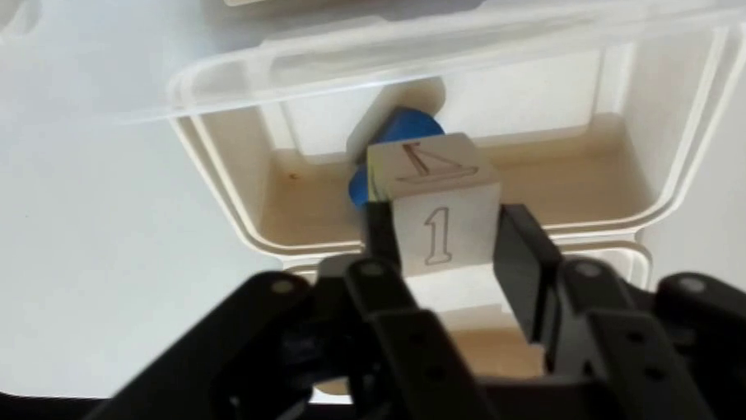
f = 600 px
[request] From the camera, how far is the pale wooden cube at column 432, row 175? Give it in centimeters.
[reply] Approx. 16.3 centimeters.
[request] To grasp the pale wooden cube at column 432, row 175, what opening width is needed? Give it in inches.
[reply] Approx. 1.1 inches.
